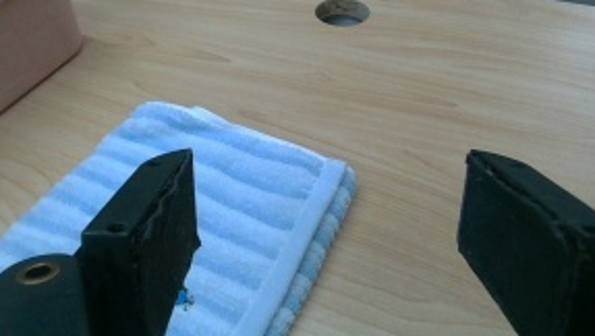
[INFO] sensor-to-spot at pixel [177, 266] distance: 8.5 centimeters
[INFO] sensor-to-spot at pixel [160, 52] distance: 36.7 centimeters
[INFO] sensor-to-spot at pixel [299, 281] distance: 21.9 centimeters
